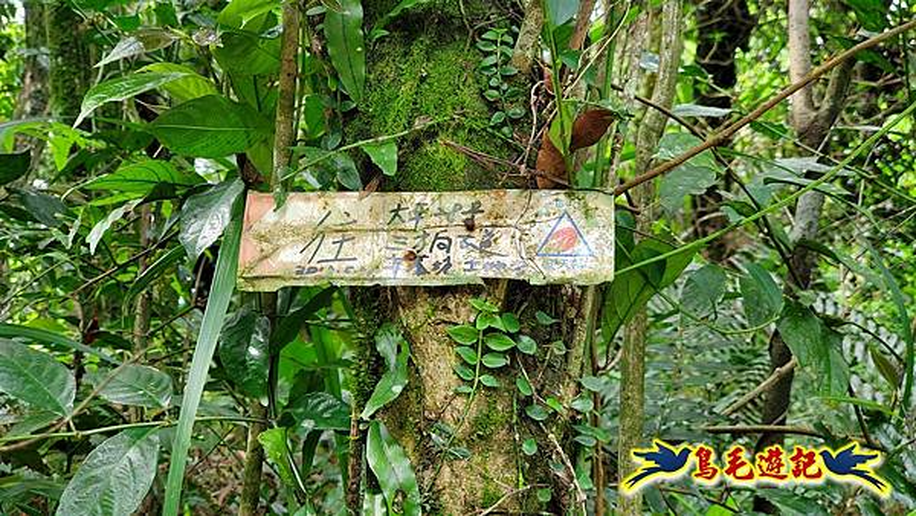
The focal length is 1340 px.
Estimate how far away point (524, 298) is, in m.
1.145
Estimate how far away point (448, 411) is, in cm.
111.5
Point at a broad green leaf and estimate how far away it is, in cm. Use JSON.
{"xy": [144, 177], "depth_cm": 123.5}
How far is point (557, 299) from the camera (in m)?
1.161
